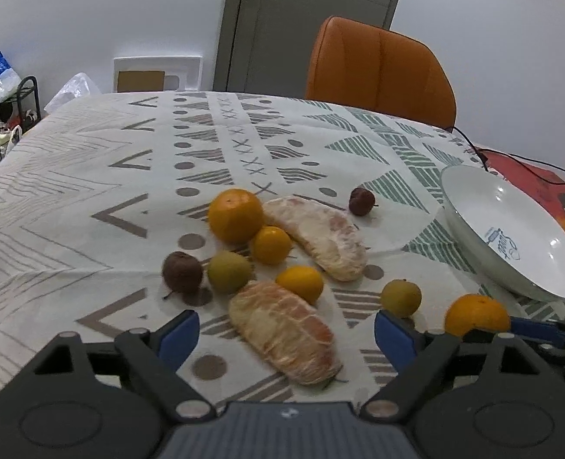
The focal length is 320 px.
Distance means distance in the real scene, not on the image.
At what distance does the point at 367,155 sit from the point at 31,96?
1819mm

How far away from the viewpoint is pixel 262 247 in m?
0.211

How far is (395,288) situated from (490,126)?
44.64 inches

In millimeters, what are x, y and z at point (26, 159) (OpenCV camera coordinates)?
(-272, -77, 258)

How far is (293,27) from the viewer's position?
1.437 metres

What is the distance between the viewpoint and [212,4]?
127.8 cm

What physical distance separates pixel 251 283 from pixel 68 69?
1.777 metres

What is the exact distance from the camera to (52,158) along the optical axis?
0.266 m

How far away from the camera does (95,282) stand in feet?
0.577

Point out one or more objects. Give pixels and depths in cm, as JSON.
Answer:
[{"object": "red mat", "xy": [537, 188], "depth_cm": 52.1}, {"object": "orange chair", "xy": [378, 72], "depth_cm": 76.4}]

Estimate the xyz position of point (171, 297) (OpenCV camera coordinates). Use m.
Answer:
(-0.067, 0.041, 0.184)

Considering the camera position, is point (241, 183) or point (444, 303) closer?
point (444, 303)

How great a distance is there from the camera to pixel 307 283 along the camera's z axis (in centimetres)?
19.0

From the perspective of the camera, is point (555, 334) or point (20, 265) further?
point (20, 265)

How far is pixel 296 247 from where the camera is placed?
0.238 meters

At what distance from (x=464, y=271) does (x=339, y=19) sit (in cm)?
69.7

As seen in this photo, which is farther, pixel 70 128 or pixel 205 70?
pixel 205 70

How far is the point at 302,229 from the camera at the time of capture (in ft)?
0.781
